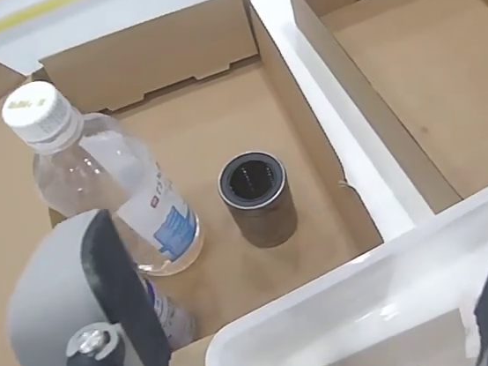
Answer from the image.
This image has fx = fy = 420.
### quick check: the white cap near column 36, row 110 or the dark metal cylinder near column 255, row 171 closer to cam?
The white cap.

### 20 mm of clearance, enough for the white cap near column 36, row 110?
Nope.

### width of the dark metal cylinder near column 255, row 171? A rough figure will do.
5 cm.

